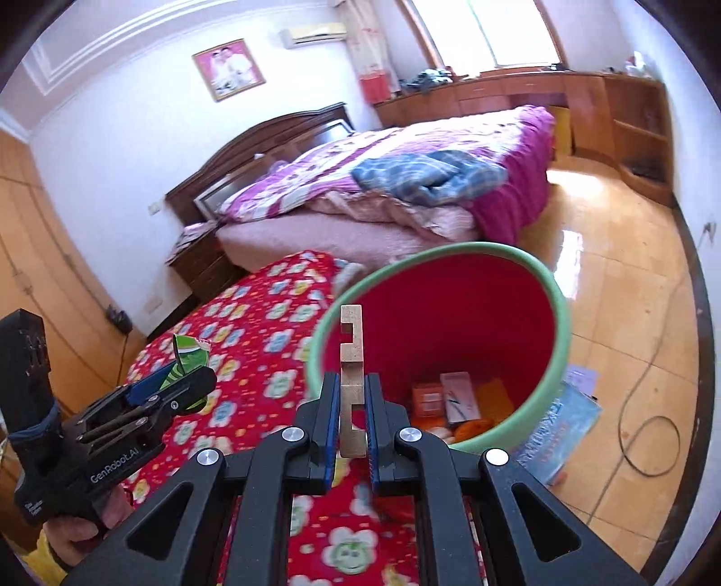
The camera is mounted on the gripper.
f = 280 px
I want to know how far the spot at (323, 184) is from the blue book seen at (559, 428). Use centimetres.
About 106.2 centimetres.

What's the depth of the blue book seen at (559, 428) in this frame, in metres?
Estimated at 0.302 metres.

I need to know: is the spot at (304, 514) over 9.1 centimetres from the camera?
yes

